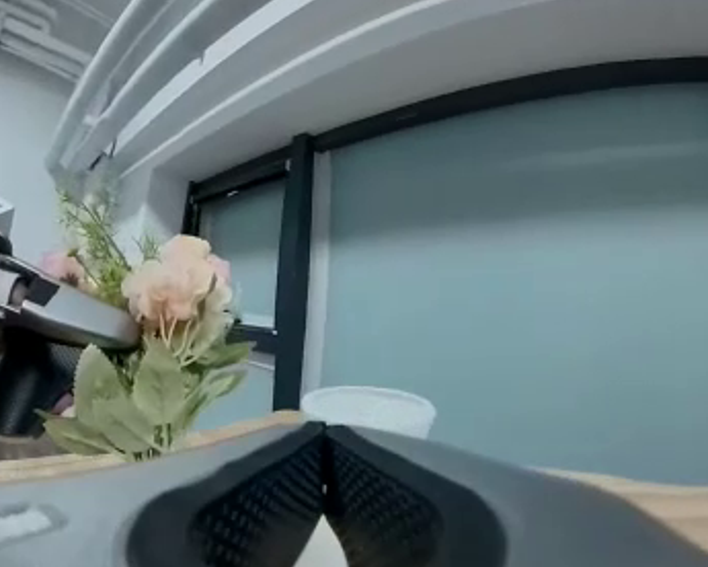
Give the pixel coordinates of a bouquet.
(163, 323)

What's the distance to the spot at pixel (536, 183) from the camera position?
868 mm

